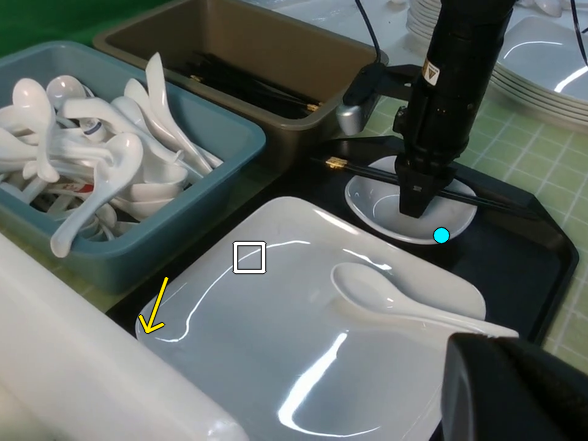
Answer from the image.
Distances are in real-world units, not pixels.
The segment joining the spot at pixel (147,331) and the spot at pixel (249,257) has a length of 12.3 cm.
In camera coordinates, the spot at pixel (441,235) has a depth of 55.5 cm.
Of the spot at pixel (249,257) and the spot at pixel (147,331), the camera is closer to the spot at pixel (147,331).
